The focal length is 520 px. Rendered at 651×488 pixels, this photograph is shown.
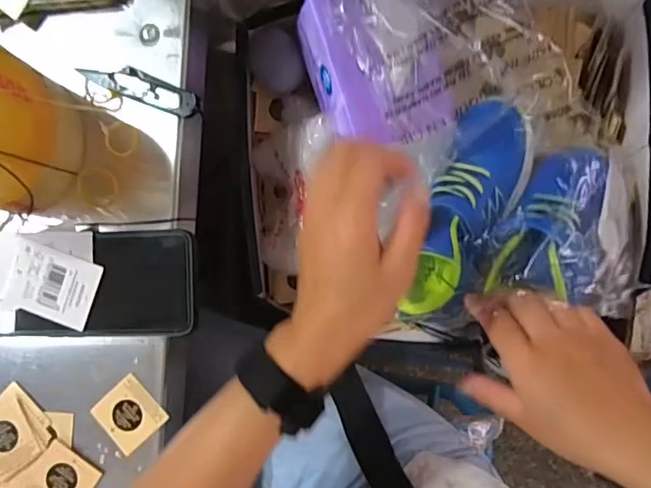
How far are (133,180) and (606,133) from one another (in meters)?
0.425

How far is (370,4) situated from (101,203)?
259 millimetres

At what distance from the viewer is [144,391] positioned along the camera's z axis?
37.0 centimetres

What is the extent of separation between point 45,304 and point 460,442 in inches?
14.22

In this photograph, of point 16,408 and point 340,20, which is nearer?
point 16,408

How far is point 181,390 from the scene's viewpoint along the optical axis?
0.399 m

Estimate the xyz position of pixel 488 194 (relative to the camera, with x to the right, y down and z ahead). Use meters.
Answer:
(0.133, -0.039, 0.441)

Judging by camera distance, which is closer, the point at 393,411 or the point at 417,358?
the point at 393,411

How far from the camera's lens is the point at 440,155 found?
1.509 feet

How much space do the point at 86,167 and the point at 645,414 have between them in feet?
1.319

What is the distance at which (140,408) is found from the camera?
369 millimetres

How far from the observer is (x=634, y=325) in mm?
504

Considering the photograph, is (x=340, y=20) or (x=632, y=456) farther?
(x=340, y=20)

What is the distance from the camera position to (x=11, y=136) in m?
0.321

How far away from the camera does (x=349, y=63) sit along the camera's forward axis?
439mm

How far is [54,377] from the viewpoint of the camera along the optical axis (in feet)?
1.234

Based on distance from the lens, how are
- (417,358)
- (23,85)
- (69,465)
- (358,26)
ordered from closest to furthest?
1. (23,85)
2. (69,465)
3. (358,26)
4. (417,358)

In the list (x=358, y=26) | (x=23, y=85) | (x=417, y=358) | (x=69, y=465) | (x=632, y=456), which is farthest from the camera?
(x=417, y=358)

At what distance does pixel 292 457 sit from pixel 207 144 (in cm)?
29.6

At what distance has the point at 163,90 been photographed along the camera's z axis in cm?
39.1

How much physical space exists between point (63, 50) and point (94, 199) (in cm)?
11.6

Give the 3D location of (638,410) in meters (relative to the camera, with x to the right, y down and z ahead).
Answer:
(0.181, 0.097, 0.299)

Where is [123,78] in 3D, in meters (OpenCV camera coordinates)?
(-0.149, -0.120, 0.394)
